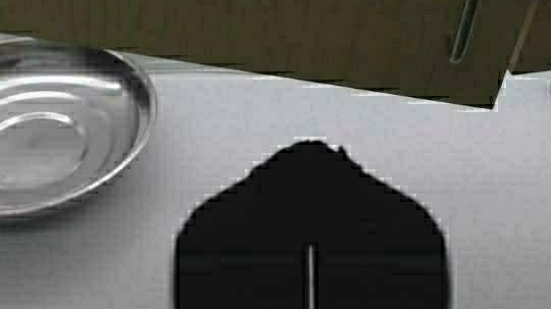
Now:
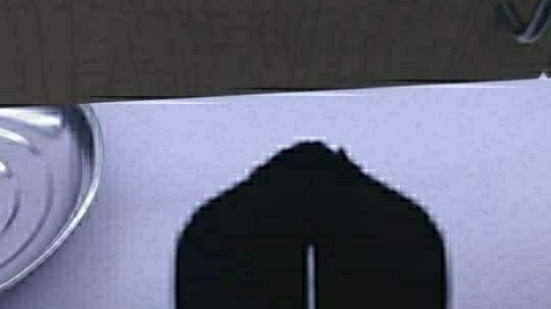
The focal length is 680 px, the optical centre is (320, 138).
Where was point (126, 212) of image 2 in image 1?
[169, 161]
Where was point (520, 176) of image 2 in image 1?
[500, 155]
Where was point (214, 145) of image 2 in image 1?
[245, 117]
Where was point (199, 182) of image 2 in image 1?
[230, 143]
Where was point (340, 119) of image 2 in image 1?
[351, 104]
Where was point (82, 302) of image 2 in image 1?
[130, 223]
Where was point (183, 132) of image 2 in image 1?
[220, 105]
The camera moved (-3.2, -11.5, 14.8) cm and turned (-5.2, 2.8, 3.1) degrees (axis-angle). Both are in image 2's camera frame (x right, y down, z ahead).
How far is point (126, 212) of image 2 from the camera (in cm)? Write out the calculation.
Same point in image 1: (169, 161)
Lens distortion: small
Without the rotation = (169, 161) rotated by (5.2, -2.8, -3.1) degrees = (133, 108)
Disparity in y = 108 − 212 = -104 px
Pixels from centre = 108 − 138 = -30 px
Depth = (focal length × move down − pixels from centre × move ahead) / disparity = (680 × (-11.5) − (-30) × 14.8) / (-104) = (-7820 − (-444)) / (-104) = -7376 / (-104) = 70.9 cm
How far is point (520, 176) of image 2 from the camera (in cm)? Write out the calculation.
Same point in image 1: (500, 155)
Lens distortion: small
Without the rotation = (500, 155) rotated by (5.2, -2.8, -3.1) degrees = (464, 85)
Disparity in y = 85 − 176 = -91 px
Pixels from centre = 85 − 138 = -53 px
Depth = (focal length × move down − pixels from centre × move ahead) / disparity = (680 × (-11.5) − (-53) × 14.8) / (-91) = (-7820 − (-784.4)) / (-91) = -7035.6 / (-91) = 77.3 cm
